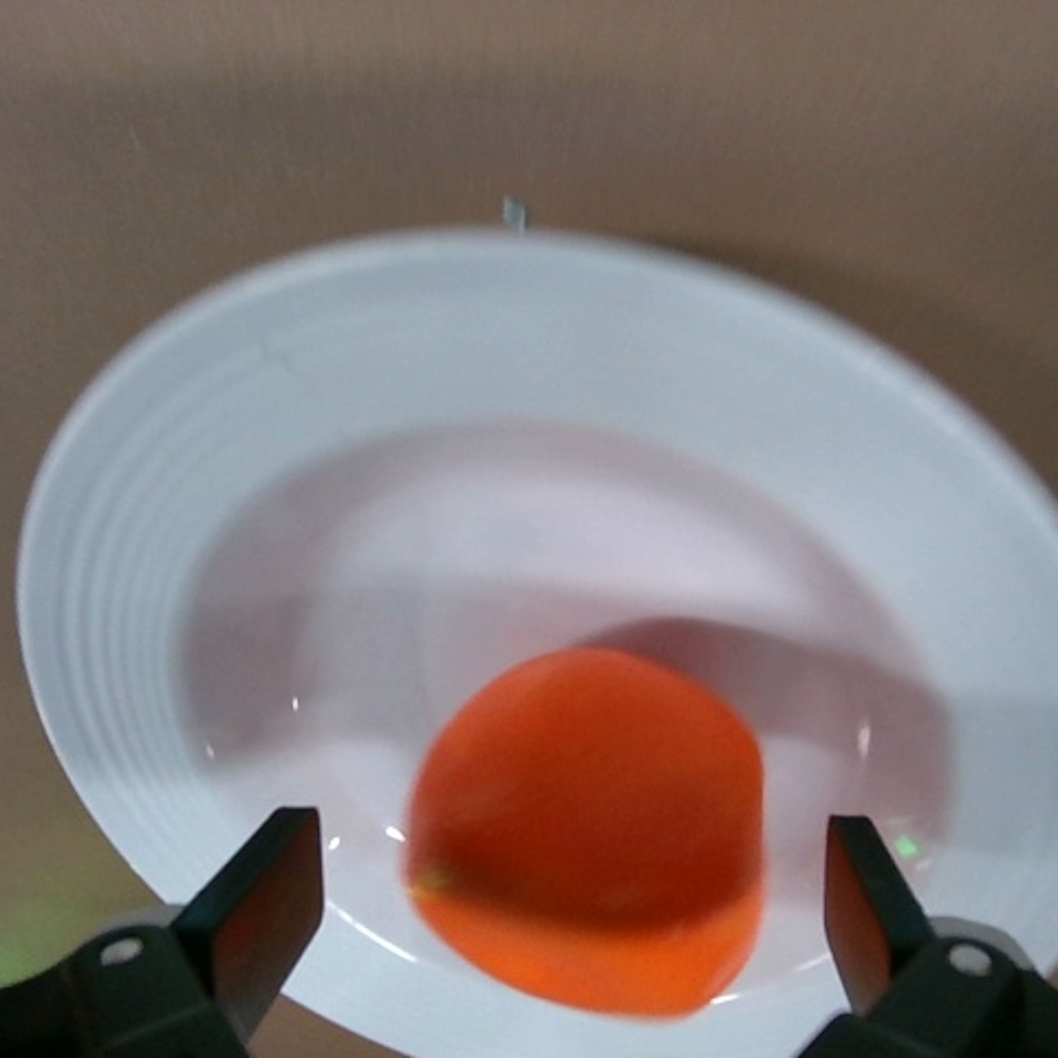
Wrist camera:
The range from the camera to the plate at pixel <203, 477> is 15.1 cm.
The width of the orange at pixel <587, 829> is 6.7 cm.
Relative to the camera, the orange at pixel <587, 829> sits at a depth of 15.2 cm.
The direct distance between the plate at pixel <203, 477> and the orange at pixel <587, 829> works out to 9.2 cm.
